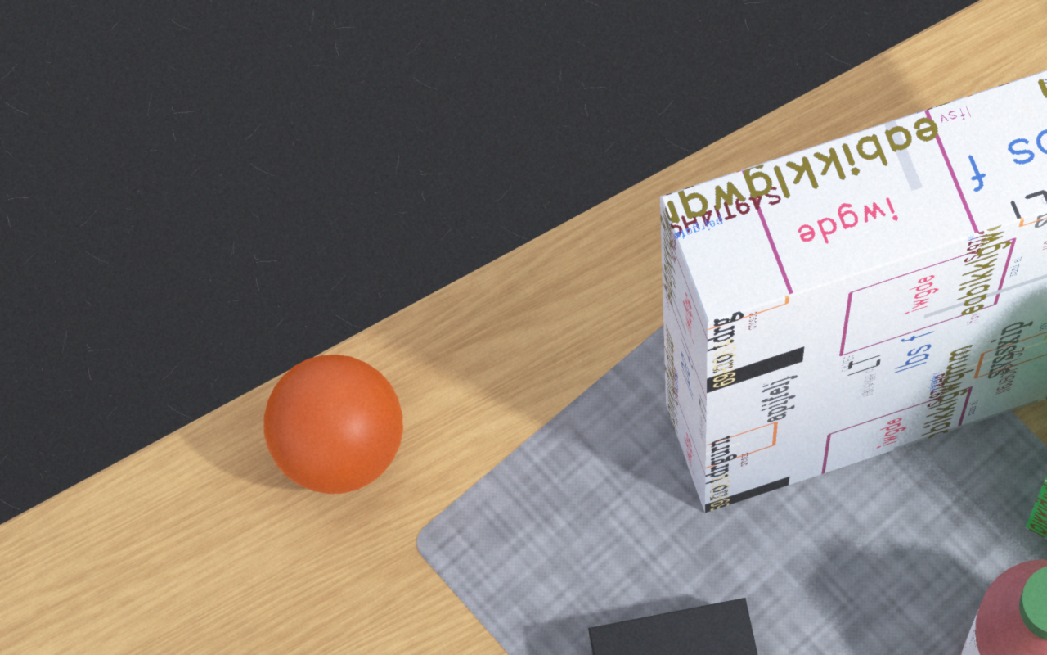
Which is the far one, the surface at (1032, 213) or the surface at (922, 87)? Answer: The surface at (922, 87)
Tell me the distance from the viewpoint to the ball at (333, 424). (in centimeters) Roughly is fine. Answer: Approx. 132 centimetres
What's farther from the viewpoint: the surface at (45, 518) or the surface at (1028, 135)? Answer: The surface at (45, 518)
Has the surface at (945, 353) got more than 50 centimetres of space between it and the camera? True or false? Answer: True
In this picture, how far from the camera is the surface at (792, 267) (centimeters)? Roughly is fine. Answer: Approx. 112 centimetres
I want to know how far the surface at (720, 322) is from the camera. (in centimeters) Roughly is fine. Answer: Approx. 111 centimetres
